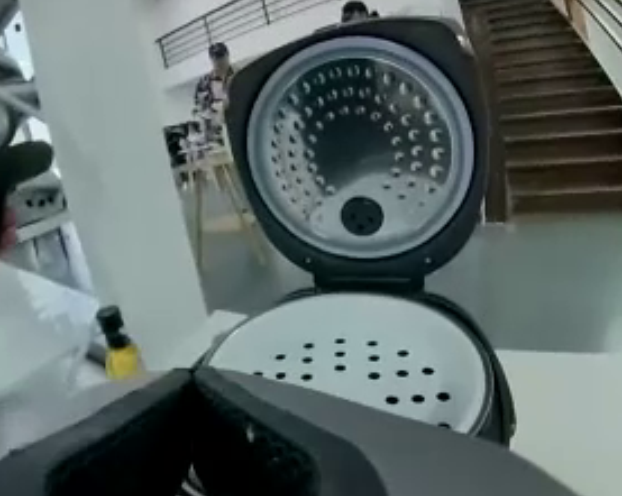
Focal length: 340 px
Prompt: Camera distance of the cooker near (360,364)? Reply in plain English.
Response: The depth is 34.6cm.

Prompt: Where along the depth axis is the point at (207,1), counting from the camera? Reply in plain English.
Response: Roughly 571.7cm from the viewpoint.

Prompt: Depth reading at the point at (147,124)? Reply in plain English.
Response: Maybe 80.0cm.

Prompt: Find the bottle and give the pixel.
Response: (117,340)

